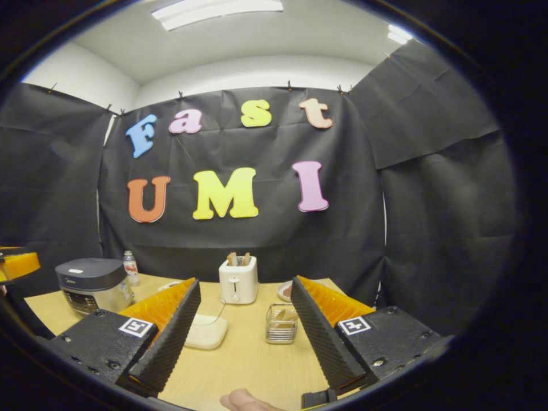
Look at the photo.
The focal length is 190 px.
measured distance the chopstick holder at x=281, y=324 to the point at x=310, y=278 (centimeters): 61.7
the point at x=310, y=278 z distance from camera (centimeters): 92.7
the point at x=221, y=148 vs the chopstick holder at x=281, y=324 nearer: chopstick holder at x=281, y=324
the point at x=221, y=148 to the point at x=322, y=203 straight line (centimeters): 69.1
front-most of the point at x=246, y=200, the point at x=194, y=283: point at x=194, y=283
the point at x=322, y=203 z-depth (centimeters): 97.2
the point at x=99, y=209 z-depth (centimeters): 82.8
